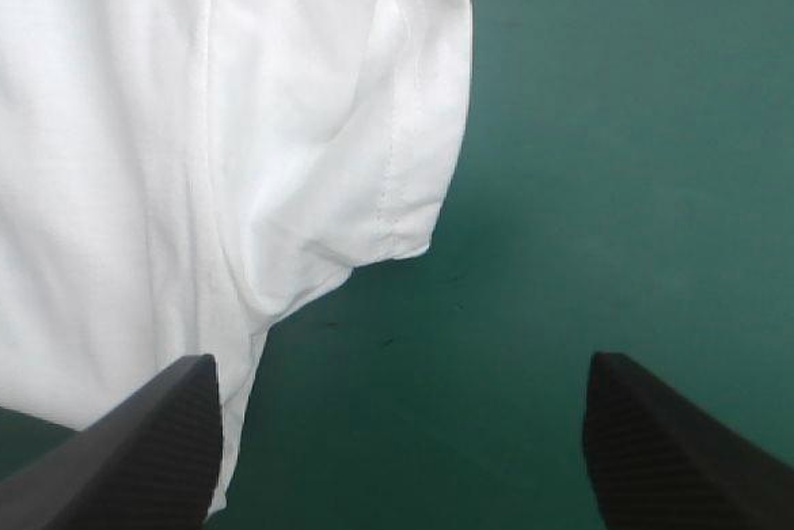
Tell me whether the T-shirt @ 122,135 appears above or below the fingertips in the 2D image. In the 2D image, the T-shirt @ 122,135 is above the fingertips.
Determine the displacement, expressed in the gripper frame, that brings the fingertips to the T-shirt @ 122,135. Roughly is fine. Roughly 82 mm to the left, 27 mm up and 94 mm forward.
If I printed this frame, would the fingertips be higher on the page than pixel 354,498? Yes.
